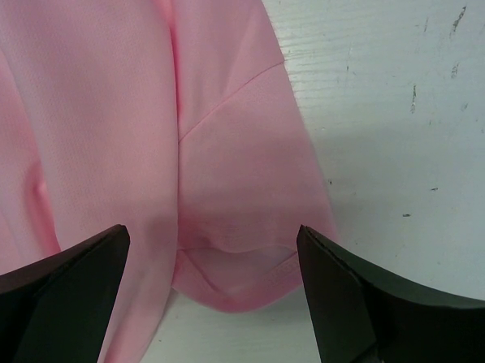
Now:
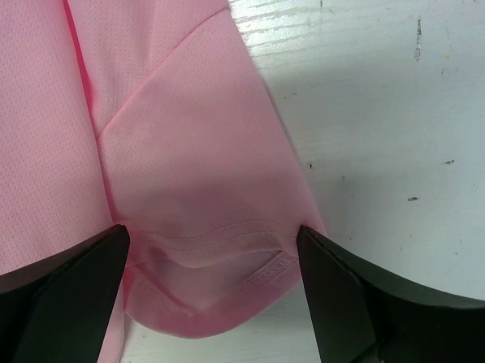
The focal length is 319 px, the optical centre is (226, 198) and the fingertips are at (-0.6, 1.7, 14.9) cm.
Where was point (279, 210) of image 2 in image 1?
[301, 214]
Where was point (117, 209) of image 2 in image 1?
[182, 199]
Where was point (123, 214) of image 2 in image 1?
[186, 203]
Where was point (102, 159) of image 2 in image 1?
[180, 159]
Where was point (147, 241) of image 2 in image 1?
[197, 230]
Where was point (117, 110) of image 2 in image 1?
[197, 123]
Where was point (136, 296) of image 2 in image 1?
[183, 274]
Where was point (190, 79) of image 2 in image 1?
[251, 109]
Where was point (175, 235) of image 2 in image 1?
[220, 226]
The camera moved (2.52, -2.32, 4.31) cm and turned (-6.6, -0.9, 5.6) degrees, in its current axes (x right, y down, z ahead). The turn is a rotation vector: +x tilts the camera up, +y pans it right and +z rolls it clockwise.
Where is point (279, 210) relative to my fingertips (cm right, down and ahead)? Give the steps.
Match in image 1: (301, 214)
Lens distortion: small
Corrected for the turn = (301, 214) rotated by (6.6, 0.9, -5.6) degrees = (306, 170)
Shift in y = 170 - 210 = -40 px
Pixels from centre = 170 - 198 = -28 px
Depth = (focal length * move down - pixels from centre * move ahead) / shift = (319 * (-2.32) - (-28) * 4.31) / (-40) = (-740.08 - (-120.68)) / (-40) = -619.4 / (-40) = 15.5 cm
Right of the camera = (x - centre x) * depth / focal length = (279 - 226) * 15.5 / 319 = 2.6 cm
Down from the camera = (y - centre y) * depth / focal length = (210 - 198) * 15.5 / 319 = 0.6 cm
From the fingertips = (right, down, depth) - fingertips = (2.6, 0.6, 15.5) - (-0.6, 1.7, 14.9) = (3.2, -1.1, 0.6) cm
Between the fingers? maybe
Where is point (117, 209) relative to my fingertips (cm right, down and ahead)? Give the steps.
Match in image 1: (182, 199)
Lens distortion: small
Corrected for the turn = (182, 199) rotated by (6.6, 0.9, -5.6) degrees = (185, 166)
Shift in x = 185 - 117 = 68 px
Pixels from centre = 185 - 226 = -41 px
Depth = (focal length * move right - pixels from centre * move ahead) / shift = (319 * 2.52 - (-41) * 4.31) / 68 = (803.88 - (-176.71)) / 68 = 980.59 / 68 = 14.4 cm
Right of the camera = (x - centre x) * depth / focal length = (117 - 226) * 14.4 / 319 = -4.9 cm
Down from the camera = (y - centre y) * depth / focal length = (209 - 198) * 14.4 / 319 = 0.5 cm
From the fingertips = (right, down, depth) - fingertips = (-4.9, 0.5, 14.4) - (-0.6, 1.7, 14.9) = (-4.3, -1.2, -0.5) cm
Between the fingers? maybe
